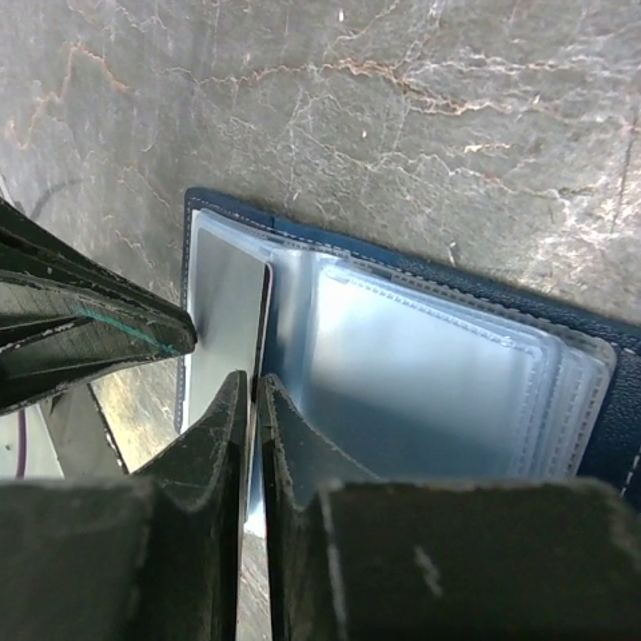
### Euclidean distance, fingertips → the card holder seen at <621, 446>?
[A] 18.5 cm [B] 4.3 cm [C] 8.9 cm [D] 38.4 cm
[C] 8.9 cm

